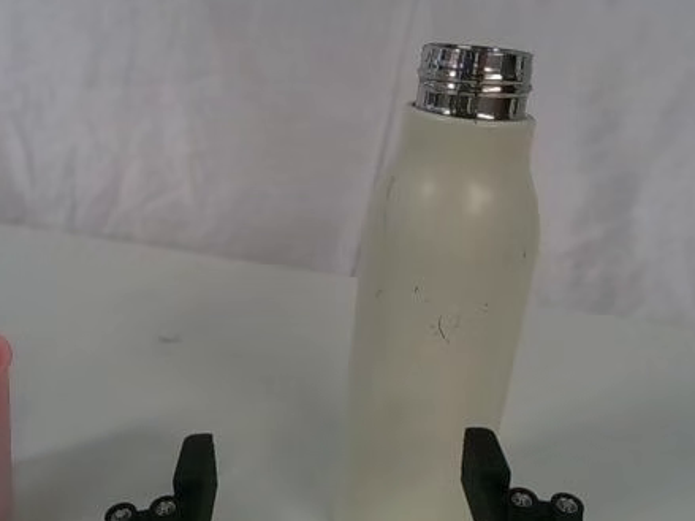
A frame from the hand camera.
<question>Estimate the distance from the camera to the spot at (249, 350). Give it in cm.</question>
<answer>44.9 cm</answer>
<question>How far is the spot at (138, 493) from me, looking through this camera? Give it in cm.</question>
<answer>31.3 cm</answer>
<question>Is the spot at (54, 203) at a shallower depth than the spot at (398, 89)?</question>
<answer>No</answer>
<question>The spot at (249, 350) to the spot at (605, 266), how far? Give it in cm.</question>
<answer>36.0 cm</answer>
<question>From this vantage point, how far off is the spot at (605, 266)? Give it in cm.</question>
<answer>60.8 cm</answer>
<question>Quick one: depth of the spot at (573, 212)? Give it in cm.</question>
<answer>59.5 cm</answer>
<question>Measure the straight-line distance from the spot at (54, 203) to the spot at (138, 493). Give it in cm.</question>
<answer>47.6 cm</answer>
